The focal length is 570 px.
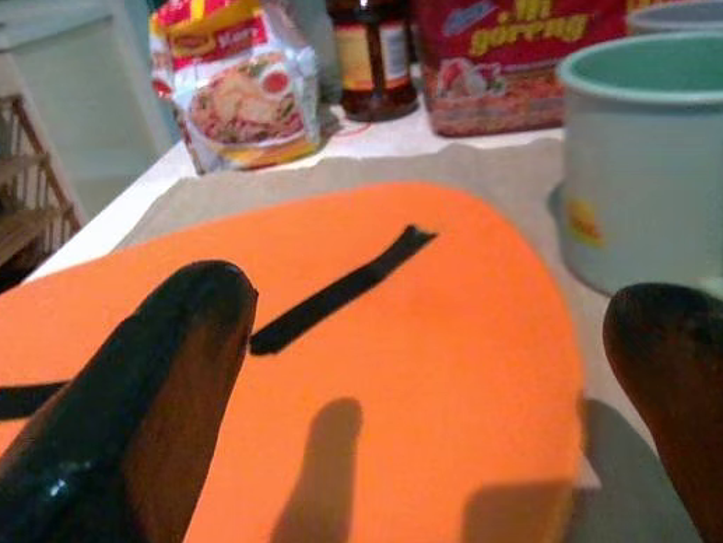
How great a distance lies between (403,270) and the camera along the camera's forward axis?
232 millimetres

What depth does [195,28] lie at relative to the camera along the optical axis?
1.118 feet

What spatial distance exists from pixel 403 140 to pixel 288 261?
171 mm

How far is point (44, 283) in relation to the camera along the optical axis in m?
0.254

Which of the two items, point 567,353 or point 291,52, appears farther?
point 291,52

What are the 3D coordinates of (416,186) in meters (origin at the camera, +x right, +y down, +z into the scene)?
(0.026, -0.041, 0.272)

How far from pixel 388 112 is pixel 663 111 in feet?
0.924

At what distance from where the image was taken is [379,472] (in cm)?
15.3

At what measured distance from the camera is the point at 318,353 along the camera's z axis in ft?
0.663

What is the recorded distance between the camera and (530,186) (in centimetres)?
28.5

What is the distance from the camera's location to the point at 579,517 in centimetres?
13.7

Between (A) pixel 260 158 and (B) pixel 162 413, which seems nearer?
(B) pixel 162 413

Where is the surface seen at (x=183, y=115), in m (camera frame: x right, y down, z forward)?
(-0.113, -0.099, 0.361)

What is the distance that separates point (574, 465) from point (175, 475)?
10.0 centimetres

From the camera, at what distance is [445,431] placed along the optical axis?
158mm

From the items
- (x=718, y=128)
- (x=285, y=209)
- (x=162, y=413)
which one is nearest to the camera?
(x=162, y=413)

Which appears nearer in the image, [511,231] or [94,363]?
[94,363]

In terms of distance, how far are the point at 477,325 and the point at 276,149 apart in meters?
0.227

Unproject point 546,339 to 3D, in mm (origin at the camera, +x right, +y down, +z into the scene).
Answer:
(58, 21, 175)

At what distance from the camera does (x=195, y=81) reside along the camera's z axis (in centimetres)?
35.5

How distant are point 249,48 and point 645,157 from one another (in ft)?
0.878

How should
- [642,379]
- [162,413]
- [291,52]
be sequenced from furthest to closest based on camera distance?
[291,52] → [642,379] → [162,413]
